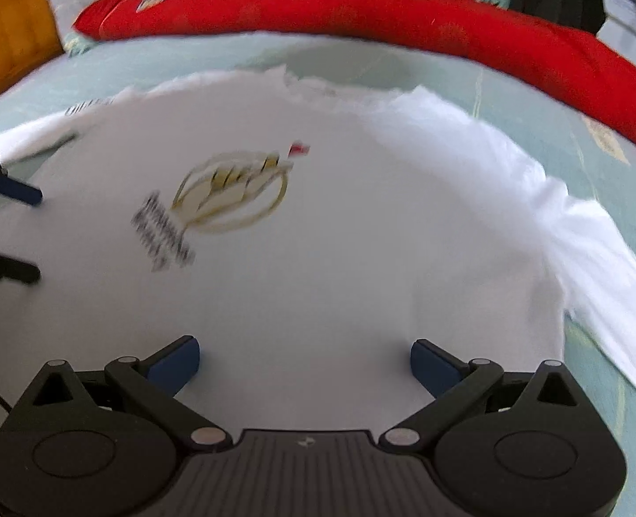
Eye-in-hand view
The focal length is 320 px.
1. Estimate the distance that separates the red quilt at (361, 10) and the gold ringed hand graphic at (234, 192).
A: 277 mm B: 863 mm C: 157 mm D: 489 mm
D
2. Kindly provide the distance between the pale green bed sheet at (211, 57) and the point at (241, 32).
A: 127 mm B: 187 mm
B
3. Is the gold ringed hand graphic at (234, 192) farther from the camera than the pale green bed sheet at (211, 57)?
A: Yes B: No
B
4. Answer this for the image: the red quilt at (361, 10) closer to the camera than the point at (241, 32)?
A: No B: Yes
B
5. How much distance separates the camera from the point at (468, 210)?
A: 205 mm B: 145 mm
A
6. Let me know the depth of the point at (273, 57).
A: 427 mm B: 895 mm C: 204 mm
A
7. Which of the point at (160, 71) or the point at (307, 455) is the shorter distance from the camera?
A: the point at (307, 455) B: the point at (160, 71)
A
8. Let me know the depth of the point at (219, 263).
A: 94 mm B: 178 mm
B
